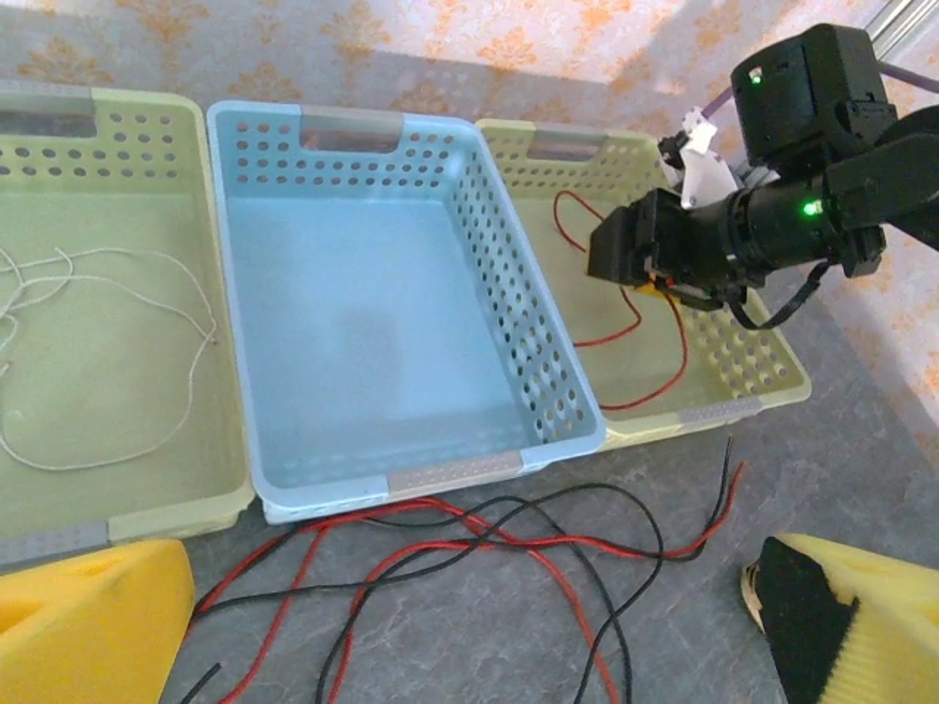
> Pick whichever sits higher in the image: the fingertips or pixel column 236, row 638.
The fingertips
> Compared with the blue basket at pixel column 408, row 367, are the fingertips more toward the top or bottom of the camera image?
Bottom
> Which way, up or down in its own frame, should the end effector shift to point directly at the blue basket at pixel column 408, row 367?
down
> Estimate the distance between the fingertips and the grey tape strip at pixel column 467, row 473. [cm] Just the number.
22.1
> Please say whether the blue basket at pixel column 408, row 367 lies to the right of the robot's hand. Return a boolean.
False
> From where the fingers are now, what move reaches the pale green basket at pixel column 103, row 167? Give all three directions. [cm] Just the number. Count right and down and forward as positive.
(-26.3, -1.3, 35.2)
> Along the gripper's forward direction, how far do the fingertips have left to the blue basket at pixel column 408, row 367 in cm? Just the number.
31.4
